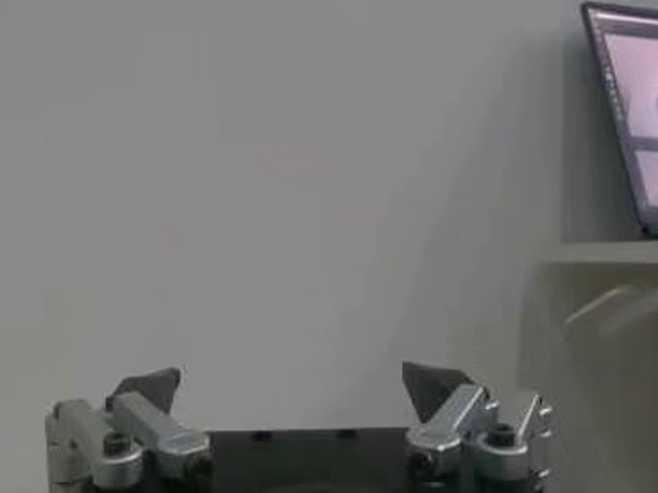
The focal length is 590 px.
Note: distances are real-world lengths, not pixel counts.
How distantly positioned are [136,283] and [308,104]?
0.23m

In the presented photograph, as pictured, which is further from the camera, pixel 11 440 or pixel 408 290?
pixel 408 290

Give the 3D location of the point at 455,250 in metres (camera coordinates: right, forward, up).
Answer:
(0.126, 0.612, -0.005)

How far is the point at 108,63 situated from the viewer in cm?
51.0

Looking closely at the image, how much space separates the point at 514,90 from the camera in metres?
0.64

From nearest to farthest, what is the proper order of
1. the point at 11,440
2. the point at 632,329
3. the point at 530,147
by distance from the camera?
the point at 11,440, the point at 632,329, the point at 530,147

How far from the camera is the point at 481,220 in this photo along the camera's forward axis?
2.040ft

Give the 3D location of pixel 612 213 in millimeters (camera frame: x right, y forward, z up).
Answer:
(308, 670, 36)

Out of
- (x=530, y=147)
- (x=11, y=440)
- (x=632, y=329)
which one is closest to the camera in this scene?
(x=11, y=440)

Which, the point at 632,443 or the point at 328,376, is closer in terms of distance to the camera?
the point at 328,376

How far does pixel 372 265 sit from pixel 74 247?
0.916 ft

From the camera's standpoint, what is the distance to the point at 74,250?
49.9 cm

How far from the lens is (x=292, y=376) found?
0.56 meters

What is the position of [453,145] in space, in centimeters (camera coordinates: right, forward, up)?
(12.5, 61.3, 10.2)

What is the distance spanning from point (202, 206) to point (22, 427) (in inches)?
9.82

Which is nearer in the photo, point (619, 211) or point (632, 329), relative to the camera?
point (632, 329)

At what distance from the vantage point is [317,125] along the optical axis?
56.9cm

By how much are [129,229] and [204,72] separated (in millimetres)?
160

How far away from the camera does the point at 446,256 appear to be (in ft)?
2.00

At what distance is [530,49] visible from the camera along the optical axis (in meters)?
0.64

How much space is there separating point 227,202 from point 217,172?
0.03 m

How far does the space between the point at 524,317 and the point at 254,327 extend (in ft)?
0.94

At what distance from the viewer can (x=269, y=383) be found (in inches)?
21.66
